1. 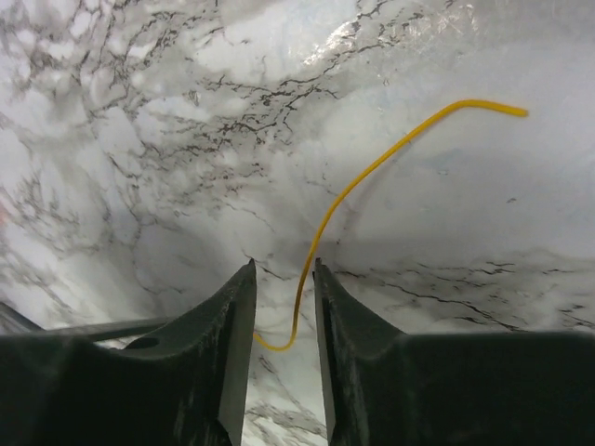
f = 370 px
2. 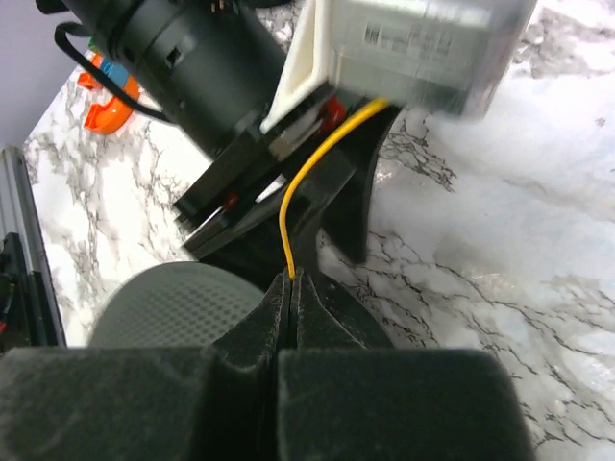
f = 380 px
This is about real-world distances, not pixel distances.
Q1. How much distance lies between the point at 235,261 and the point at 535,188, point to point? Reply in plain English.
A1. I get 167mm.

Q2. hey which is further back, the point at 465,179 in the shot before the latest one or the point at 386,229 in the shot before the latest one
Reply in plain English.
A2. The point at 386,229 in the shot before the latest one sits farther back.

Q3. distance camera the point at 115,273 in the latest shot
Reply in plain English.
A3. That's 385mm.

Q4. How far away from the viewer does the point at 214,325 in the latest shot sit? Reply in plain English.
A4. Somewhere near 183mm.

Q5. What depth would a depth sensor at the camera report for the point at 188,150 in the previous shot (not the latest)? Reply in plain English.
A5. Approximately 181mm.

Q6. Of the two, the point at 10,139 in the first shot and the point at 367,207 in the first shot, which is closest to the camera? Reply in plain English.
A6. The point at 367,207 in the first shot is in front.

